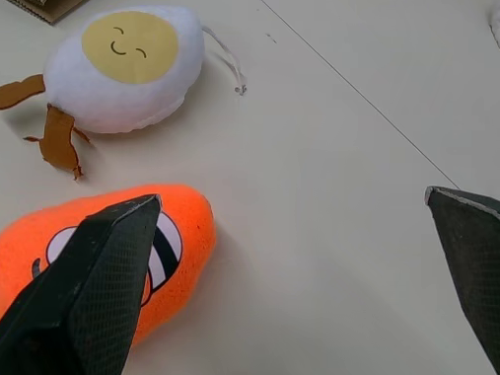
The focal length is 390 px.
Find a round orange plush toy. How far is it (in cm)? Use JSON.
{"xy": [32, 242], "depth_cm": 14.5}
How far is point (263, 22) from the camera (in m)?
0.31
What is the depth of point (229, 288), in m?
0.20
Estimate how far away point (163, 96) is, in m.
0.21
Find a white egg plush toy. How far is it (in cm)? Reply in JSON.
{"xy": [121, 73], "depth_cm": 20.1}
